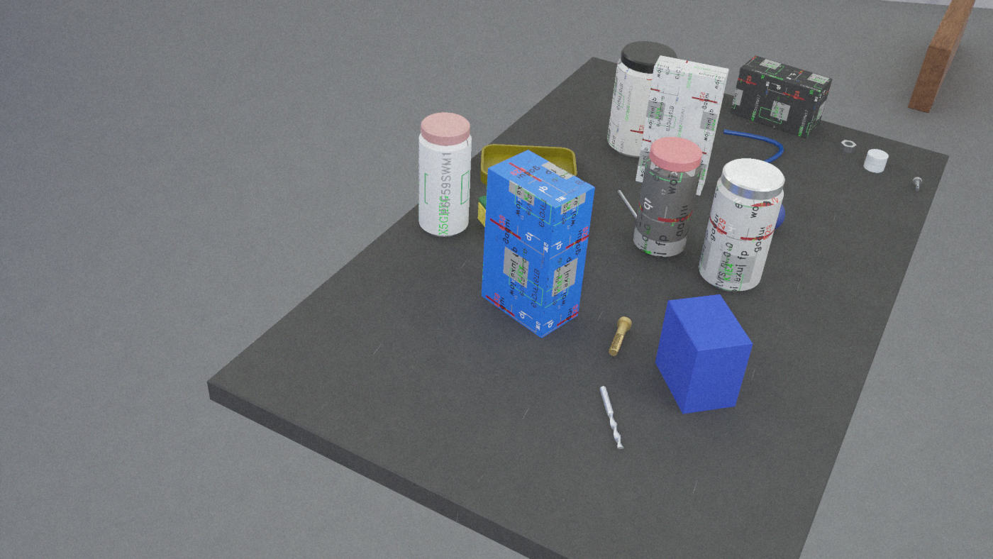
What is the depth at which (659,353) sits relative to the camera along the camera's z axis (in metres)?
1.017

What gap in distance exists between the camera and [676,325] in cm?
96.6

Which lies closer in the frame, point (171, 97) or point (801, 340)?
point (801, 340)

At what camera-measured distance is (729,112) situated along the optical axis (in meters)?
1.501

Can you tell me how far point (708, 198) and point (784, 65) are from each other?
31.0 cm

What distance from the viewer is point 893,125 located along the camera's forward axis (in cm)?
344.1

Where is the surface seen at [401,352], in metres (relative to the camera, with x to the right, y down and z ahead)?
(-0.102, 0.078, 1.027)

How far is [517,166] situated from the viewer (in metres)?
1.008

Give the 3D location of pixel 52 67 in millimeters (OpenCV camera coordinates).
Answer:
(-1602, -764, 3471)

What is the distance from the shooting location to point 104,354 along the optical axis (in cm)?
230.9

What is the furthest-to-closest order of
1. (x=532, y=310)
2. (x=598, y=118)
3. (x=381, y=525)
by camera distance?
(x=381, y=525), (x=598, y=118), (x=532, y=310)

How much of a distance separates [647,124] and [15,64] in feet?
9.807

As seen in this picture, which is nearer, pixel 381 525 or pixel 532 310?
pixel 532 310

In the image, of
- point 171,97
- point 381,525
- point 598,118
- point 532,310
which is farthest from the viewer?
point 171,97

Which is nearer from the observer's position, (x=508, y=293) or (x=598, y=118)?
(x=508, y=293)

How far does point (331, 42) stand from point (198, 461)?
2140 mm

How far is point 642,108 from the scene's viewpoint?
132.3 cm

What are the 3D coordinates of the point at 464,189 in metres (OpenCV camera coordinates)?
(-0.039, -0.109, 1.164)

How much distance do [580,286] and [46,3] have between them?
361.9 cm

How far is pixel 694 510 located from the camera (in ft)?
2.884

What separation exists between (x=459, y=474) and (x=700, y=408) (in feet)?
0.850

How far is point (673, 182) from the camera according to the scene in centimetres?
111.4

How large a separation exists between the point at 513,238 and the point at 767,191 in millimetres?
286
